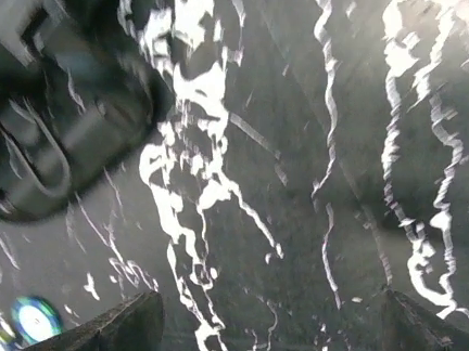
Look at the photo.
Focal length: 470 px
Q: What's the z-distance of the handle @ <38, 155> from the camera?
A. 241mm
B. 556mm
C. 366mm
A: A.
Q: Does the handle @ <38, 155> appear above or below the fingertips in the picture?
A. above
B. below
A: A.
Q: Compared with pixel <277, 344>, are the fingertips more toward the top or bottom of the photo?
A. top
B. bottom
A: A.
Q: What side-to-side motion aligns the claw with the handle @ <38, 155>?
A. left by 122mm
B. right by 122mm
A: A.
